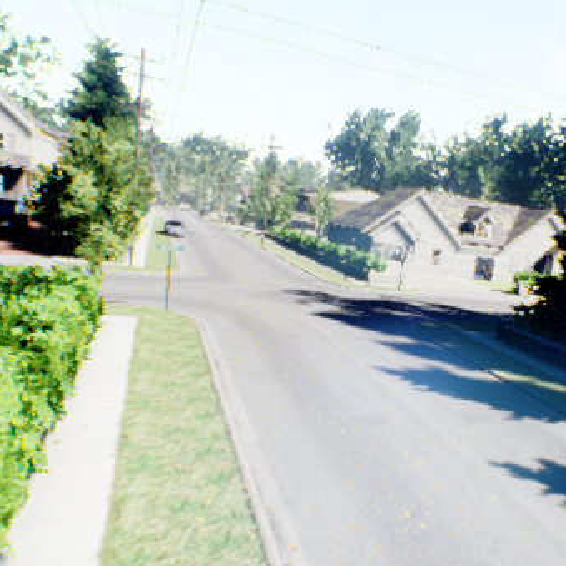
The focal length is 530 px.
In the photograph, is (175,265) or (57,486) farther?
(175,265)

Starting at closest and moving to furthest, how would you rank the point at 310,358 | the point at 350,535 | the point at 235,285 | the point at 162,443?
the point at 350,535 < the point at 162,443 < the point at 310,358 < the point at 235,285

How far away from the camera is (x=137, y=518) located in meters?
7.64

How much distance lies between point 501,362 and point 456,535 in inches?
456

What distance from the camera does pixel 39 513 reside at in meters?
7.72

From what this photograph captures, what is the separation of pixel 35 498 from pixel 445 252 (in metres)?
45.4

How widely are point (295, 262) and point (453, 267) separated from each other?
51.5 ft

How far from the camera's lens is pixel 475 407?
1327 centimetres

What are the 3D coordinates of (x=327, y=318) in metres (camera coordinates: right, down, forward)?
(2.05, 1.61, 23.09)

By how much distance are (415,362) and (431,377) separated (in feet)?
5.29

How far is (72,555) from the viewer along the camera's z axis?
6.87 metres

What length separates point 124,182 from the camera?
20525mm

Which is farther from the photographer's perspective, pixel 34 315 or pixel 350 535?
pixel 34 315

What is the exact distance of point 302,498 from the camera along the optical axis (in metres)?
8.49

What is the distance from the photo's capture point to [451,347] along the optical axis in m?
19.5

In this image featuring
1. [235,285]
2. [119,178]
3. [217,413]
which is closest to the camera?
[217,413]

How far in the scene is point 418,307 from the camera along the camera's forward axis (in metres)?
28.9

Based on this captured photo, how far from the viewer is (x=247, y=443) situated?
10.4 meters

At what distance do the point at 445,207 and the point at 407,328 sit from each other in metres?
32.9

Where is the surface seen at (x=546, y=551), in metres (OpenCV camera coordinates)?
(3.92, 4.02, 7.18)

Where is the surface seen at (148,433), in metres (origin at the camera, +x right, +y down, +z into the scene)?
(-2.37, 2.82, 10.37)

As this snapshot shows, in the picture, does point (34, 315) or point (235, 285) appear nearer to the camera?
point (34, 315)

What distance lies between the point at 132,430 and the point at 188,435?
1026mm
